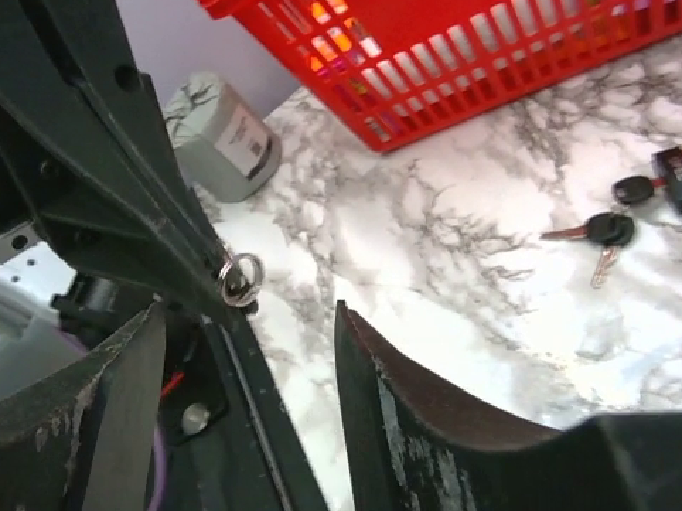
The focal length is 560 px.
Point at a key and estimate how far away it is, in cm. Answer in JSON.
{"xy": [624, 237], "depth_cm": 36.7}
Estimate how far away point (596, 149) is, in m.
0.421
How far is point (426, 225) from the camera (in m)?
0.479
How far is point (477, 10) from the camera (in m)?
0.408
